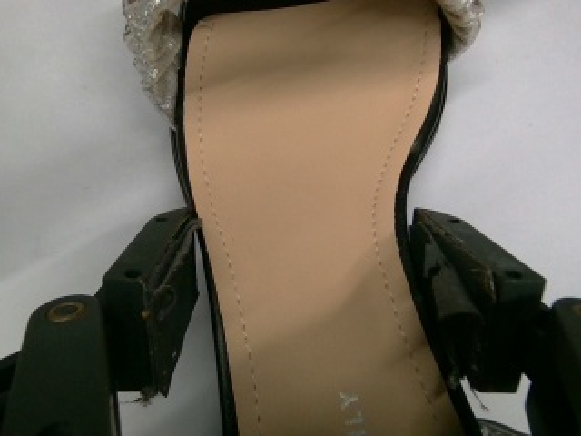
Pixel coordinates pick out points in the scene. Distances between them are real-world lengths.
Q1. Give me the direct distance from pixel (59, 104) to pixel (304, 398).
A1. About 11.5 centimetres.

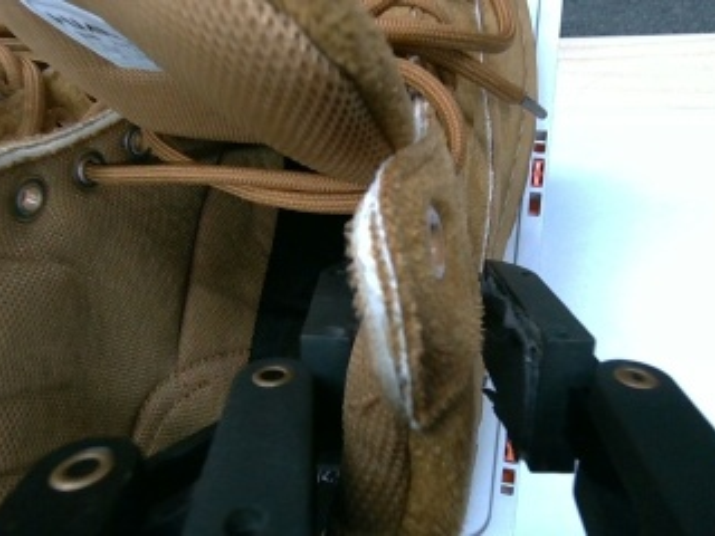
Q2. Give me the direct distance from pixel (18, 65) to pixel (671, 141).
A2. About 38.1 centimetres.

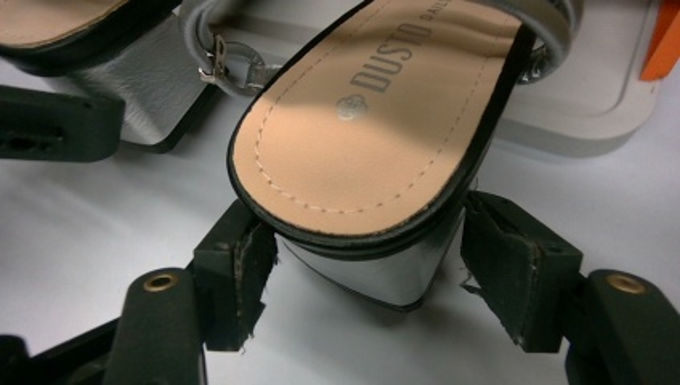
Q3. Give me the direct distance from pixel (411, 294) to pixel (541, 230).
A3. About 3.5 centimetres.

